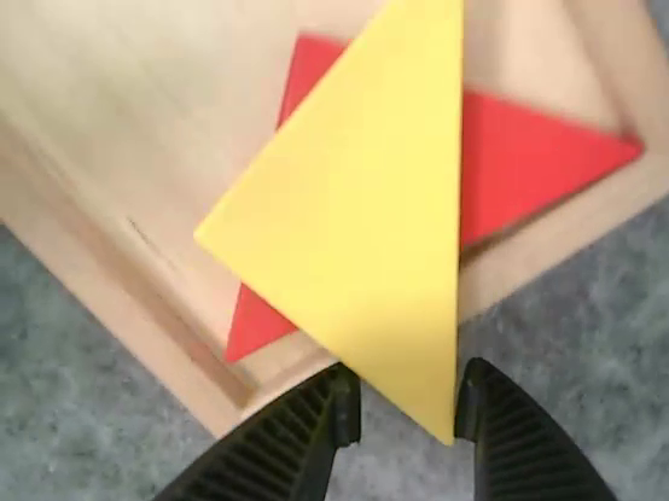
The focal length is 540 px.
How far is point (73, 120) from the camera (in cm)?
11.4
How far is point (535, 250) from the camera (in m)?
0.120
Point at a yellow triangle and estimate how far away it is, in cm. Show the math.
Location: (361, 254)
Edge pixels: (206, 218), (459, 222)
Size in the image = √((459 - 206)² + (222 - 218)²) = 253 px
Physical size ≈ 5.2 cm
Depth = focal length · physical size / size in the image = 540 · 5.2 / 253 = 11.1 cm
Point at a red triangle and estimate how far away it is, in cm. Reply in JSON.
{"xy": [531, 163], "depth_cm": 11.7}
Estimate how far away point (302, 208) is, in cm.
11.1
